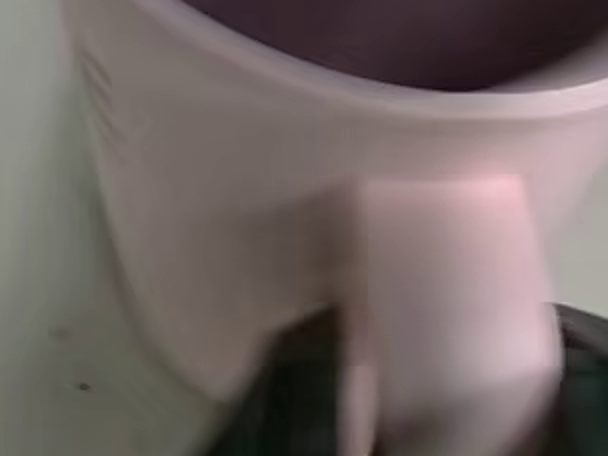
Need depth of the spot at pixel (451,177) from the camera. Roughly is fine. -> 0.08 meters
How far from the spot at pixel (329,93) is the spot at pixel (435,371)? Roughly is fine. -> 0.03 meters
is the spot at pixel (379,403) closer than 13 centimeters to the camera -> Yes
